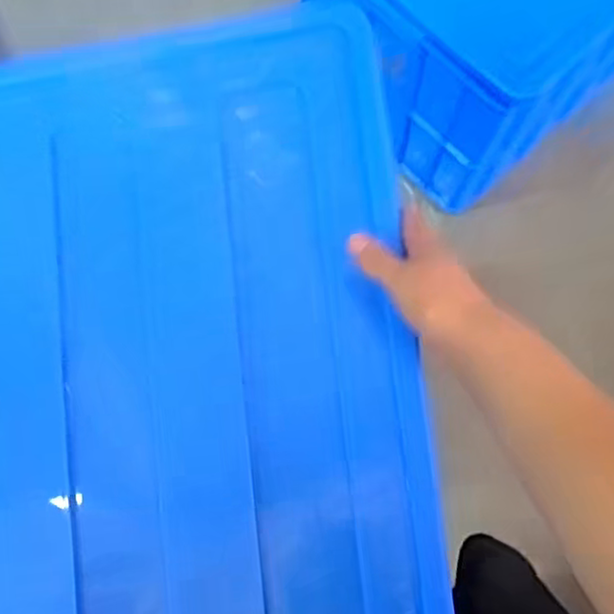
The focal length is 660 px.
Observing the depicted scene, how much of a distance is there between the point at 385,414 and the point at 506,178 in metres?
1.037

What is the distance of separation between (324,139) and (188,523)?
33.4 centimetres

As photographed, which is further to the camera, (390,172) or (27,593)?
(390,172)

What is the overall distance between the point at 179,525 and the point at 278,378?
14.1 cm

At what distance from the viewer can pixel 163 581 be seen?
0.471 metres

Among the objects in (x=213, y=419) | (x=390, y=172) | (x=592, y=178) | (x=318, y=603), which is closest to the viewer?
(x=318, y=603)

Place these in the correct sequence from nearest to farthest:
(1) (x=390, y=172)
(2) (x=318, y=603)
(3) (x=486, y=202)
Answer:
1. (2) (x=318, y=603)
2. (1) (x=390, y=172)
3. (3) (x=486, y=202)

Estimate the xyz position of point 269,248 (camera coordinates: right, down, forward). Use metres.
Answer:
(-0.034, -0.044, 0.564)

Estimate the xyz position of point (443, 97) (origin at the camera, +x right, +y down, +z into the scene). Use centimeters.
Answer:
(21.0, -32.4, 121.6)

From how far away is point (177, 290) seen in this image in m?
0.553

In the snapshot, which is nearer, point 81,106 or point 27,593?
point 27,593

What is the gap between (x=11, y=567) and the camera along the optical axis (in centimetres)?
48.2

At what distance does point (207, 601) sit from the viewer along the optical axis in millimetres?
467

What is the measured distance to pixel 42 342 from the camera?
1.782 ft

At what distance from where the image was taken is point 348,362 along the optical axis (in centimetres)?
52.6

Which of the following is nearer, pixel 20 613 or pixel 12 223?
pixel 20 613

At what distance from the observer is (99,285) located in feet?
1.827

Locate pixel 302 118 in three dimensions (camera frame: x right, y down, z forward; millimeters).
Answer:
(-9, -150, 601)

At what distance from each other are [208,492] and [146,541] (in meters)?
0.063

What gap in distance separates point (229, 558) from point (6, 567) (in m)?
0.189

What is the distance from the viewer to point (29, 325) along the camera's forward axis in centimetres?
54.8

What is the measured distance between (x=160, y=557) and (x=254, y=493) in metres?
0.090

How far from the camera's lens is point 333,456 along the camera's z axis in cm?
50.3
